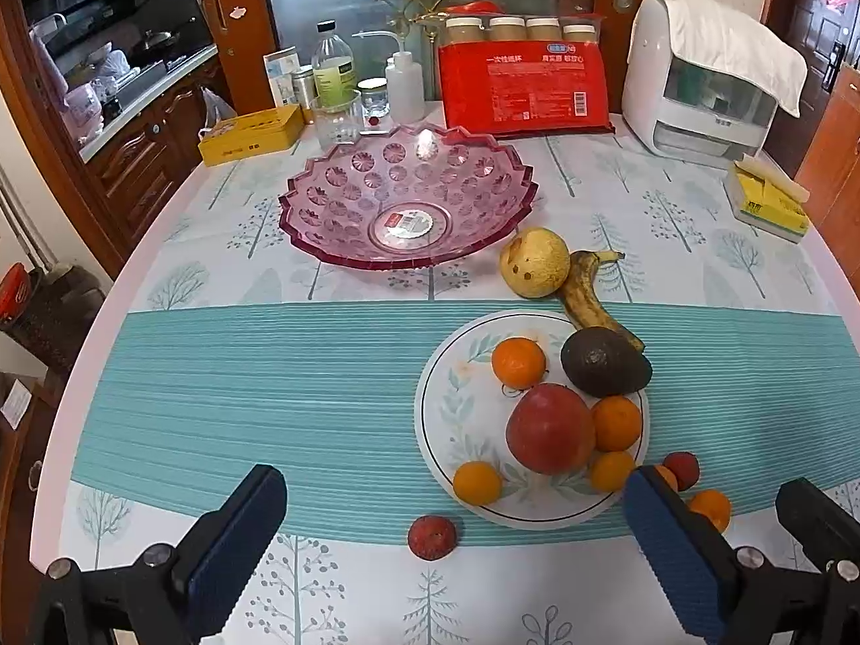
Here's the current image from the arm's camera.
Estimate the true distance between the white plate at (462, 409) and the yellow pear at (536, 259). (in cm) Looks like 14.5 centimeters.
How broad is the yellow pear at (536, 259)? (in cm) Looks like 6.6 centimeters.
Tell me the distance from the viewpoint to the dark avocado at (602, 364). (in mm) Around 313 millimeters.
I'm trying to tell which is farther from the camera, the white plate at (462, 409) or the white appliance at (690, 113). The white appliance is the more distant one.
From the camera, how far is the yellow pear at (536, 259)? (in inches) 13.6 inches, roughly.
